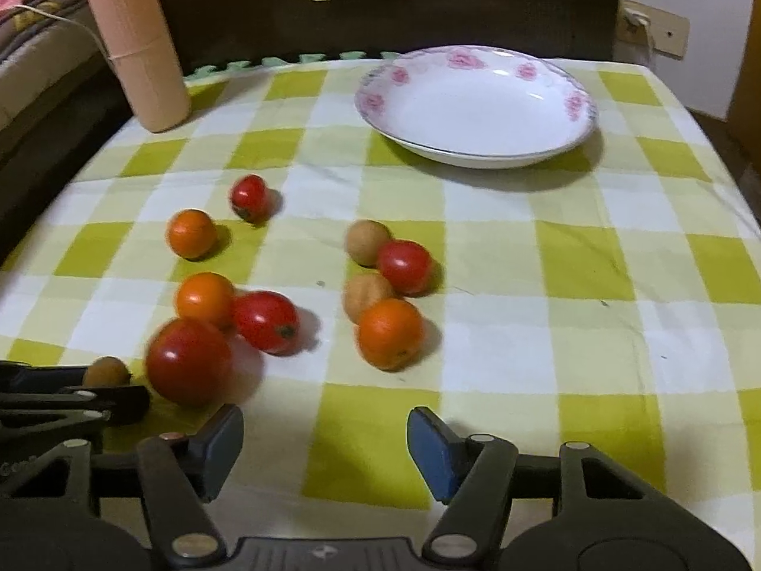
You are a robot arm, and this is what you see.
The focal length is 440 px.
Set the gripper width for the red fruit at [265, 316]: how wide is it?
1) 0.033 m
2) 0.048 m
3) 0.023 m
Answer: 1) 0.033 m
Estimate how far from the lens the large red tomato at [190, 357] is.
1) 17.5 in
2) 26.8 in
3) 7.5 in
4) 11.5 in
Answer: 3) 7.5 in
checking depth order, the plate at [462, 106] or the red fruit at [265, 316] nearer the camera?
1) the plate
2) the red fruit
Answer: 2) the red fruit
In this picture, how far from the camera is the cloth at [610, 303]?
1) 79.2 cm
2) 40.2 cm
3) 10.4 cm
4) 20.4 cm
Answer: 4) 20.4 cm
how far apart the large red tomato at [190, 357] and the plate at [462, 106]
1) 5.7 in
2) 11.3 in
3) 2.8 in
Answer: 2) 11.3 in
